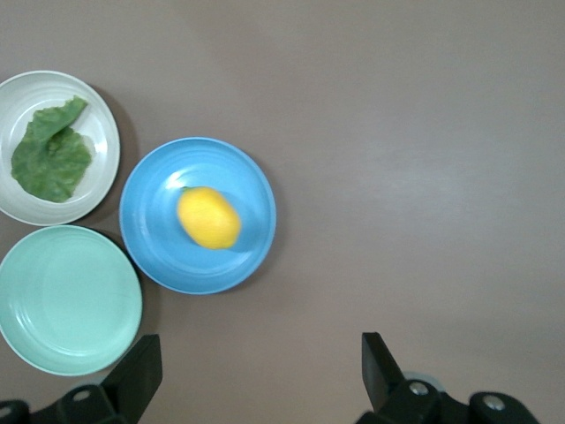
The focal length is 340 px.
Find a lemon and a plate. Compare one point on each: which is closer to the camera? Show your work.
Lemon: pixel (207, 215), depth ≈ 38.3 cm
Plate: pixel (185, 267), depth ≈ 43.8 cm
Comparison: 38.3 < 43.8
Closer to the camera: lemon
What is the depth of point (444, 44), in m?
0.423
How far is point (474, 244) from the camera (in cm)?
43.3
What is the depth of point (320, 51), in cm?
43.0
